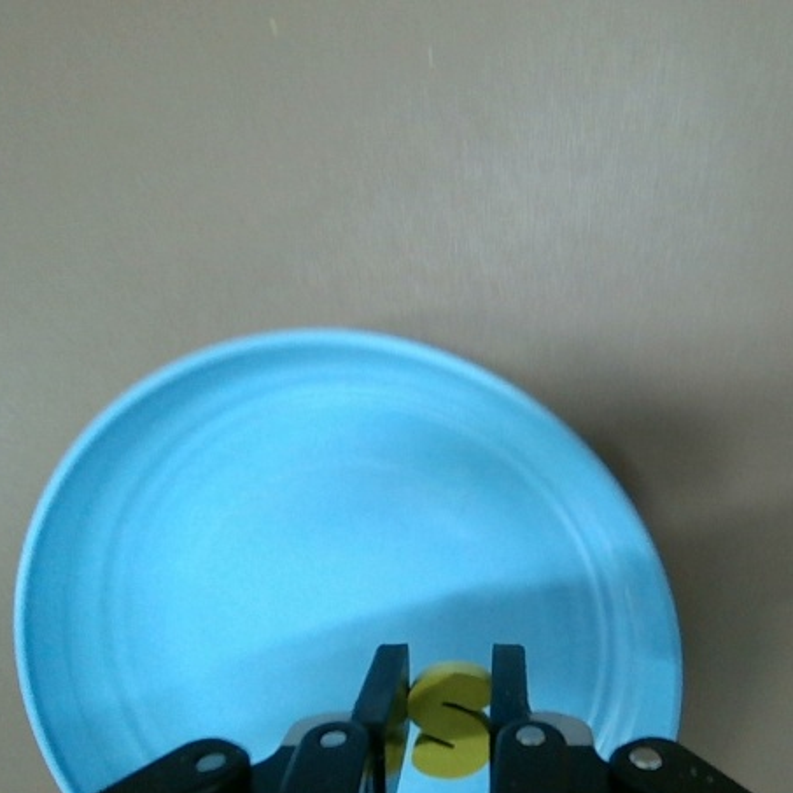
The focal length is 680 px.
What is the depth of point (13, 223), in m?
0.212
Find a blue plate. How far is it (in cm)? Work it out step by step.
Pixel: (296, 499)
Edges: (18, 582), (639, 522)
Apparent size = sqrt((639 - 18)^2 + (582 - 522)^2) = 624 px
Actual size ≈ 18.1 cm
Depth = focal length * actual size / apparent size = 680 * 18.1 / 624 = 19.7 cm
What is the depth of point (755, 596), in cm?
20.4
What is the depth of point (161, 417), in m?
0.200
